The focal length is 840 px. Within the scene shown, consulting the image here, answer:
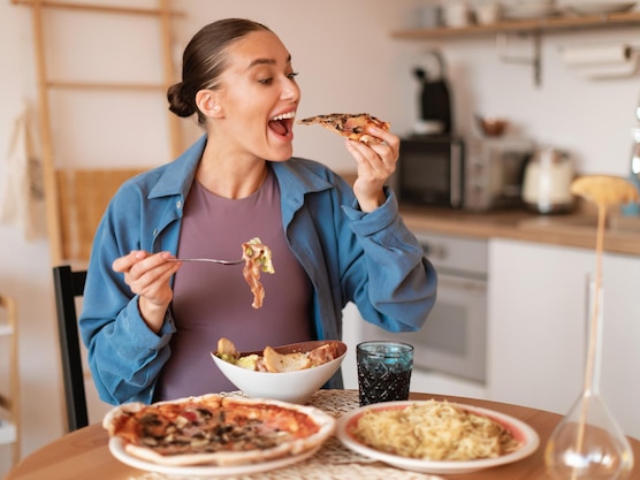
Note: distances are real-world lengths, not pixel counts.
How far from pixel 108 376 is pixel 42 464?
0.39 m

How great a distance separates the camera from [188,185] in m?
1.74

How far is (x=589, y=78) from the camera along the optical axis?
11.4ft

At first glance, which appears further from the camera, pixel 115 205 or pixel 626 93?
pixel 626 93

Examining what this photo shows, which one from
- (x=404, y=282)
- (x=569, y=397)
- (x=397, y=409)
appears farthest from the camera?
(x=569, y=397)

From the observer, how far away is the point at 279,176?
6.05 ft

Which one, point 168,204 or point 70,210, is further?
point 70,210

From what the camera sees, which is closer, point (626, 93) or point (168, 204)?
point (168, 204)

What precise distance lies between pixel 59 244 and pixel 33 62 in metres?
0.66

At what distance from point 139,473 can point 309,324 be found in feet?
2.25

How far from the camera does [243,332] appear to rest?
1.67 m

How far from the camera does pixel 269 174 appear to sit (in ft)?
6.14

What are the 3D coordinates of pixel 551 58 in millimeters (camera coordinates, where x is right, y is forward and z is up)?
(993, 3610, 779)

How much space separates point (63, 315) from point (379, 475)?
2.56 feet

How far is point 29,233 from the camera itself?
2956mm

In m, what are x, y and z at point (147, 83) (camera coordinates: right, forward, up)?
(-0.67, 3.26, 0.61)

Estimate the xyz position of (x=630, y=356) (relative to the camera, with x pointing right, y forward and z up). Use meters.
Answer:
(1.00, 2.72, -0.38)

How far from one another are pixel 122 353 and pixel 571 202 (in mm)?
2452

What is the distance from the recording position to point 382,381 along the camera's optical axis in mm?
1343

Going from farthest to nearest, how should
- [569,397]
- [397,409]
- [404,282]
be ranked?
[569,397] > [404,282] > [397,409]

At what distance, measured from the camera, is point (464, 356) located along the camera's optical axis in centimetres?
330

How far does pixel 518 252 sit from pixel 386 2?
1532mm

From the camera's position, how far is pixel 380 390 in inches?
53.0
